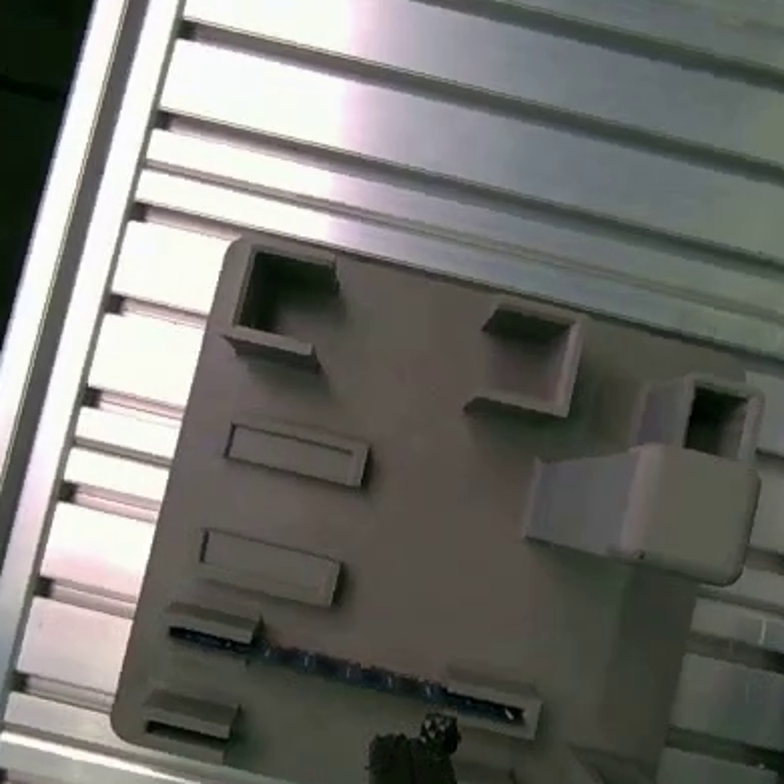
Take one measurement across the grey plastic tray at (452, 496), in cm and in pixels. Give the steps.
Real size ≈ 21.5 cm
Edge pixels: (170, 481), (690, 607)
Size in the image = √((690 − 170)² + (607 − 481)²) = 535 px
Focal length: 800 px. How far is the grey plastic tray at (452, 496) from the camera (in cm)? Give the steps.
Distance from the camera = focal length × real size ÷ size in the image = 800 × 21.5 ÷ 535 = 32.1 cm
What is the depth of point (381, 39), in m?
0.329
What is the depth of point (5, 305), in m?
1.080
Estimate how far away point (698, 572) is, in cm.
18.0
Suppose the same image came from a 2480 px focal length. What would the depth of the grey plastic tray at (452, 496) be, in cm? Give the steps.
Distance from the camera = focal length × real size ÷ size in the image = 2480 × 21.5 ÷ 535 = 99.7 cm
